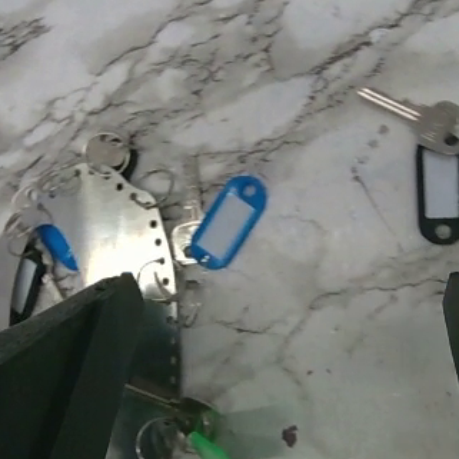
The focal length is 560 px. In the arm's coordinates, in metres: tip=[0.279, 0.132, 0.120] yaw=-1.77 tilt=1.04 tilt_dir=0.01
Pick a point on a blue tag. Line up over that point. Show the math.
Blue tag: pixel (238, 208)
Spot straight below the gripper: (376, 292)
Gap right in the image ≈ -0.065 m
Gap up in the image ≈ 0.040 m
Image right, in the arm's axes = (cos(yaw), sin(yaw)) = (cos(-1.77), sin(-1.77)) = (-0.198, -0.980)
Image up, in the arm's axes = (-sin(yaw), cos(yaw)) = (0.980, -0.198)
Move = gap right × image right + gap up × image up = -0.065 × (-0.198, -0.980) + 0.040 × (0.980, -0.198) = (0.052, 0.056) m
Target = tip + move = (0.279, 0.132) + (0.052, 0.056) = (0.331, 0.188) m
Distance to move = √(0.052² + 0.056²) = 0.076 m
Lined up to begin with (within 0.02 m)? 0.076 ≥ 0.02, so no
